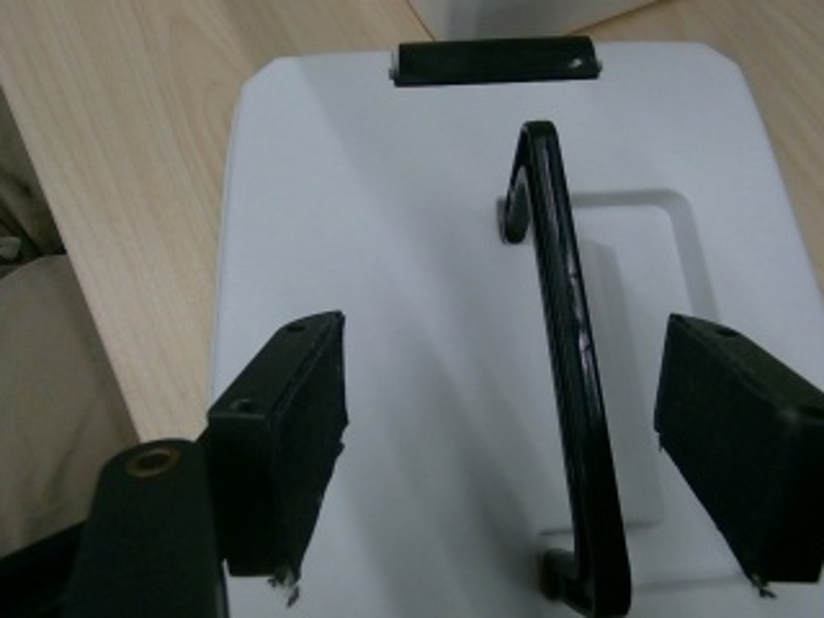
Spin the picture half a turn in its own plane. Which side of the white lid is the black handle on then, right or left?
Left.
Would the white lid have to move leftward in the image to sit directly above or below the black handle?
No.
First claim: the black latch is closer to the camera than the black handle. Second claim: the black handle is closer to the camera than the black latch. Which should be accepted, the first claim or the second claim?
The second claim.
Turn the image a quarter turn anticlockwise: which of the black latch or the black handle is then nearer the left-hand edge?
The black latch.
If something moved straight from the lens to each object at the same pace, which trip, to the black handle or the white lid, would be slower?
The white lid.
